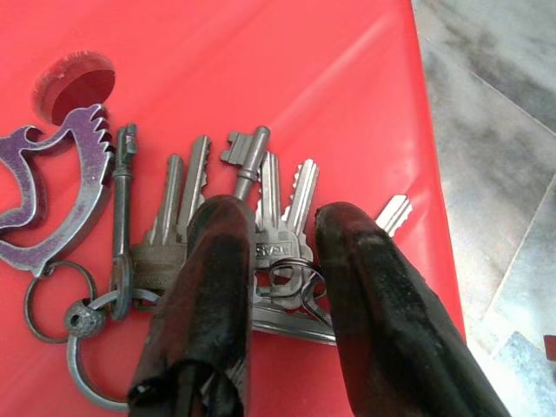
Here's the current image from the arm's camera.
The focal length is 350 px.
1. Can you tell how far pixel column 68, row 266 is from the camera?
Approximately 10.4 centimetres
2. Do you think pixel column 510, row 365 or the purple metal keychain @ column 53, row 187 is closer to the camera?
The purple metal keychain @ column 53, row 187
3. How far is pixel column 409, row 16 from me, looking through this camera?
Approximately 13.5 centimetres
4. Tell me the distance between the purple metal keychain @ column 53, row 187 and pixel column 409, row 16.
Approximately 14.4 centimetres
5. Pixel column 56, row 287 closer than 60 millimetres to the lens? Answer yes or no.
No
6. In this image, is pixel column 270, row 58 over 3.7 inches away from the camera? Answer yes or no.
Yes
